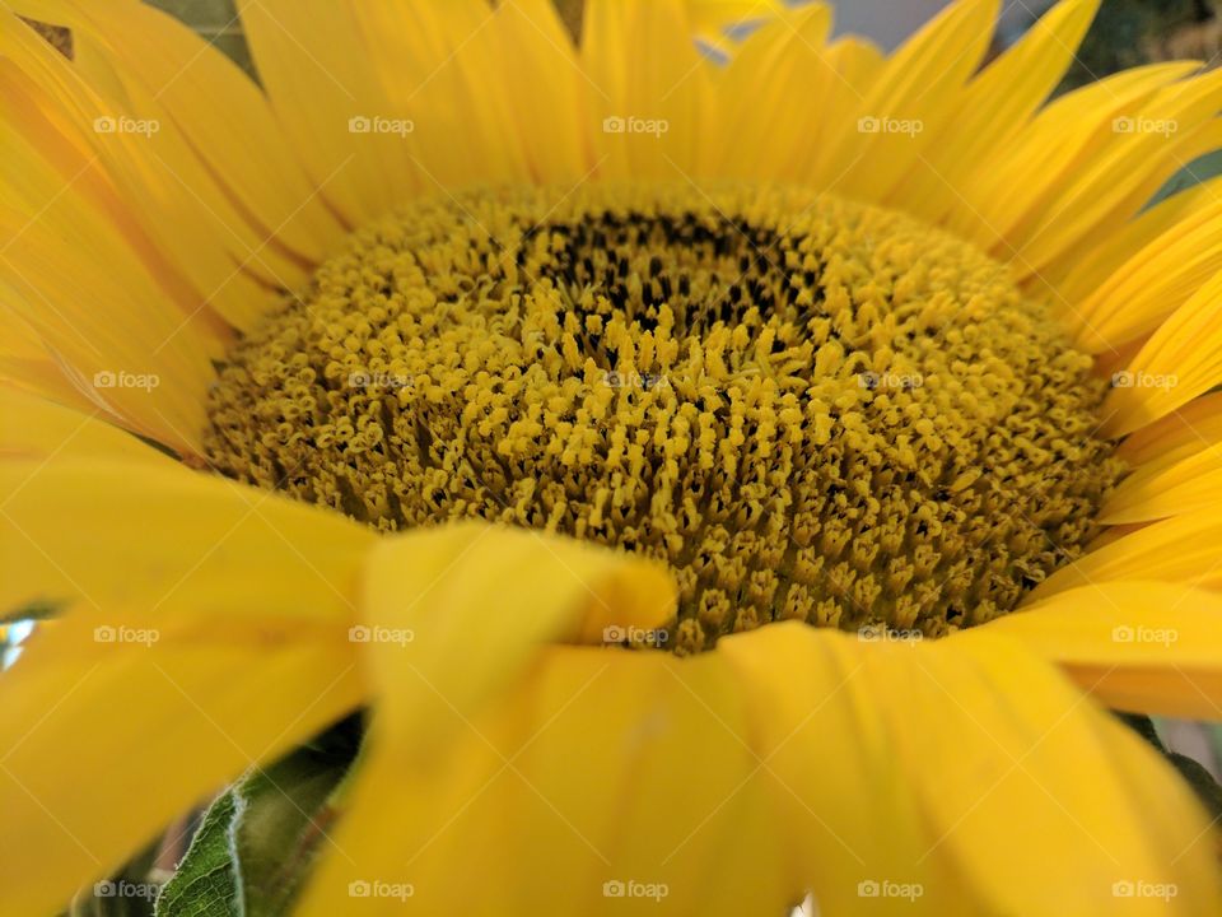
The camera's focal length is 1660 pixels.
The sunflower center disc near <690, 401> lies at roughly 19.6 cm from the camera.
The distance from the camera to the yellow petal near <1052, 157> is 23.3 cm.
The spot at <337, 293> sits 22.1 cm from the camera.
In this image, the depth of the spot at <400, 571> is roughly 13.6 cm.
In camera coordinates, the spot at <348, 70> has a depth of 23.5 cm.
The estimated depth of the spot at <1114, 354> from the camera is 22.0 cm.
